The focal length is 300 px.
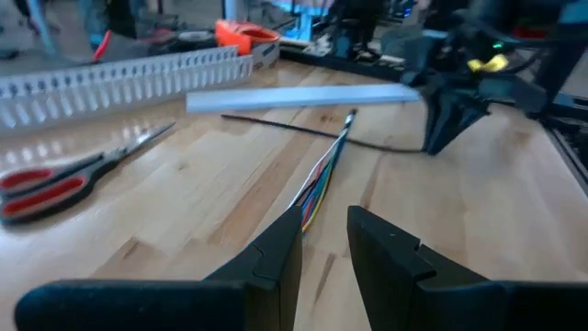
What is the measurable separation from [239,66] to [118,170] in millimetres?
273

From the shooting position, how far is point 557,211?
1.026ft

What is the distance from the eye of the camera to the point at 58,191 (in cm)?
26.7

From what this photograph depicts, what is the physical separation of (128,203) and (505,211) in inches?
14.66

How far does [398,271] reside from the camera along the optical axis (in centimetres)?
6.5

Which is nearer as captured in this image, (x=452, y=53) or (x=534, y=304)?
(x=534, y=304)

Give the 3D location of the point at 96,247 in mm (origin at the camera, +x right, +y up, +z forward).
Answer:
(-156, -62, 231)

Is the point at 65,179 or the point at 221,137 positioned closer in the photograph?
the point at 65,179

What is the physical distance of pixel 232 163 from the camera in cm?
33.4

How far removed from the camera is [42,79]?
368 millimetres

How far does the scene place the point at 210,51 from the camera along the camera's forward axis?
0.50 meters

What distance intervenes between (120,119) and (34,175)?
13.4 cm

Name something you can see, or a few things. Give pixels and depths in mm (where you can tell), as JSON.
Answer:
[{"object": "ziptie", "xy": [276, 123], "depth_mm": 411}, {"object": "cables", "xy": [323, 175]}]

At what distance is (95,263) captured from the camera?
0.22m

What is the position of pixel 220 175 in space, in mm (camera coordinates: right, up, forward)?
(-80, -8, 315)

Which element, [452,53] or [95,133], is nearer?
[452,53]

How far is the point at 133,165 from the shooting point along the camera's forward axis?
12.40 inches

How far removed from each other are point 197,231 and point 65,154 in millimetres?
195
